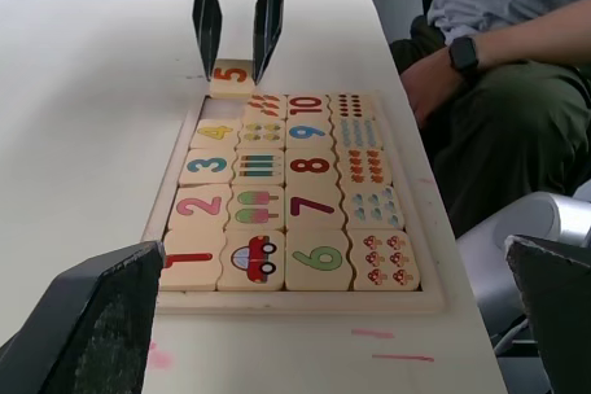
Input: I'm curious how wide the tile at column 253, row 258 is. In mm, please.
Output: 27 mm.
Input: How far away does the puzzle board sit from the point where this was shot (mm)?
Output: 249 mm.
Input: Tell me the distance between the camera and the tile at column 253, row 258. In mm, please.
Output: 223 mm.
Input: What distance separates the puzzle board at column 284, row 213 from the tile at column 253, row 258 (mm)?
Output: 35 mm.
